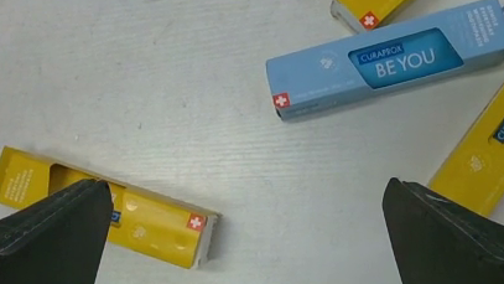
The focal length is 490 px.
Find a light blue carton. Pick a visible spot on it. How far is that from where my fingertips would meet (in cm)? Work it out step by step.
Where the fingertips would meet: at (237, 182), depth ~ 14.9 cm
Light blue carton: at (471, 36), depth ~ 31.1 cm
Ahead = object depth - fingertip depth = 31.1 - 14.9 = 16.2 cm
Right of the fingertips ~ 14.6 cm
Down from the fingertips ~ -7.3 cm
Total distance = sqrt(ahead**2 + right**2 + down**2) = sqrt(16.2**2 + 14.6**2 + (-7.3)**2) = 23.0 cm
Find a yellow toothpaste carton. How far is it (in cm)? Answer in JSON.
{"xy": [474, 177], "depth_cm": 29.1}
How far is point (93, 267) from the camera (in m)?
0.142
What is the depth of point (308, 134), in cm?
35.2
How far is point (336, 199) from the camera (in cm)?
33.9
